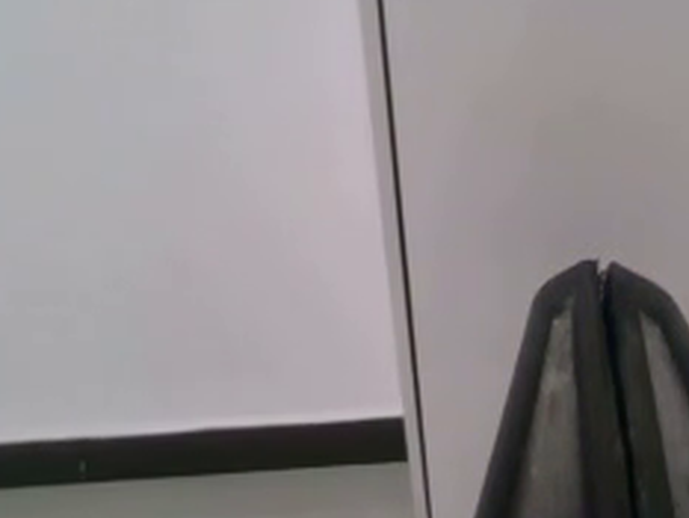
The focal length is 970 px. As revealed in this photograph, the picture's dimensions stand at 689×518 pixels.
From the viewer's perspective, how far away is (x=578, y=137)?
0.604 m

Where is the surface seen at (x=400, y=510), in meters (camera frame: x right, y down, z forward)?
(0.071, 0.315, 1.208)

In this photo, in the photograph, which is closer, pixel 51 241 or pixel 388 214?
pixel 388 214

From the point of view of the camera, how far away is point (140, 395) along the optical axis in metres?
1.216

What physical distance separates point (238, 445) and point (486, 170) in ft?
2.386

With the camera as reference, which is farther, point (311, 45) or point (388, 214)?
point (311, 45)

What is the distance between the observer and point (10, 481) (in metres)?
1.300

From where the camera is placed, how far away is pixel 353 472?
4.128 ft

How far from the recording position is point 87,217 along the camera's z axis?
105.6 cm

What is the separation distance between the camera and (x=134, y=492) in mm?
1282

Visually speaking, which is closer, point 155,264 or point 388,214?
point 388,214

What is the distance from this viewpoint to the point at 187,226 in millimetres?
1056

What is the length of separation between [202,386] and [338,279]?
236 millimetres

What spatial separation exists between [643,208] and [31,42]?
58.2 cm

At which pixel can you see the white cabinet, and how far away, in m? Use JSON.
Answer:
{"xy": [619, 93], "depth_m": 0.583}

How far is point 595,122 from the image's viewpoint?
597mm

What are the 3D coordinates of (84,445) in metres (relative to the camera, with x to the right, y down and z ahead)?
(-0.313, 0.232, 1.259)

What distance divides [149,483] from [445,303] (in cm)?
72.1
